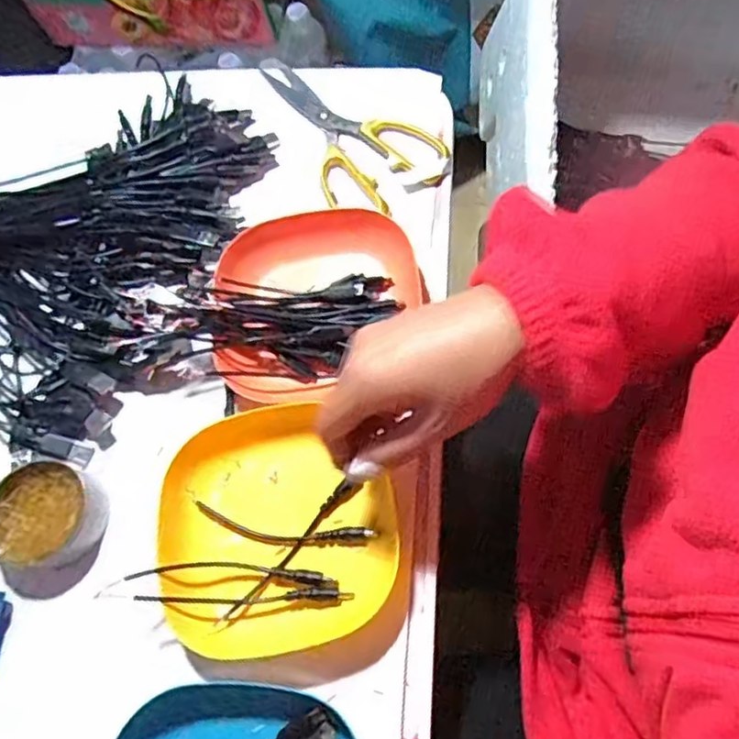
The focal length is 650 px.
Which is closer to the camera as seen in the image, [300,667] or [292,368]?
[300,667]

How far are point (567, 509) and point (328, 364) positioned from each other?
0.619 ft

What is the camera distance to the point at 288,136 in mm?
524

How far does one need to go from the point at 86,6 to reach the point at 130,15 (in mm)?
55

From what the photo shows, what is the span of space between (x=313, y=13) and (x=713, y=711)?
3.223 ft

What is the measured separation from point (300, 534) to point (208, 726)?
0.112 metres

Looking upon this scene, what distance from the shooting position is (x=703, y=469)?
0.968ft

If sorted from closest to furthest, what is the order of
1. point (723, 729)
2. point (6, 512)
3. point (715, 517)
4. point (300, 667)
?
point (723, 729), point (715, 517), point (300, 667), point (6, 512)

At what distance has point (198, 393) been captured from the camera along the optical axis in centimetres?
46.4

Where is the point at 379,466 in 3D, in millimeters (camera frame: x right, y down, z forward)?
(7, 50, 348)

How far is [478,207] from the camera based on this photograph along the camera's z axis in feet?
3.426

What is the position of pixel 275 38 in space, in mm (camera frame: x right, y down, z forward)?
(-129, -473, 918)

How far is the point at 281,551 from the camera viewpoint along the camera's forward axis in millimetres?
420

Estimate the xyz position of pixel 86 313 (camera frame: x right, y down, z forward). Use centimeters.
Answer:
(-19.3, -4.2, 48.2)

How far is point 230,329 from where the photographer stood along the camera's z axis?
443 millimetres

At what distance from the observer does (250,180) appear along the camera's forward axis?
0.508 m

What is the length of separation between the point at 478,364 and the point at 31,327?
33.7 centimetres

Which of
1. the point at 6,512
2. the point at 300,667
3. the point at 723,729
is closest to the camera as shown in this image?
the point at 723,729

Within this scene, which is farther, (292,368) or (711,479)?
(292,368)

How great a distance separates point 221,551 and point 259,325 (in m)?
0.144

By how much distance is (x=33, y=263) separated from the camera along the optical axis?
0.498m

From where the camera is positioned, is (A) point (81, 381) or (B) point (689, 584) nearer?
(B) point (689, 584)

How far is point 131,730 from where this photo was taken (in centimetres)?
38.5
